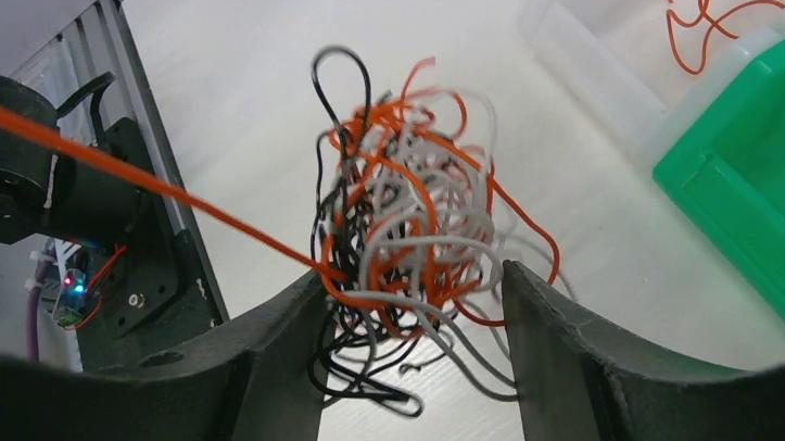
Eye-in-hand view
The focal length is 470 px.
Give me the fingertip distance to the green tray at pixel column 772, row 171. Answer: About 195 mm from the green tray.
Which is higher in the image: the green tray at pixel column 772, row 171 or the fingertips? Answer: In the image, the green tray at pixel column 772, row 171 appears higher than the fingertips.
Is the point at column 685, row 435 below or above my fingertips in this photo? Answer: In the photo, the point at column 685, row 435 is below the fingertips.
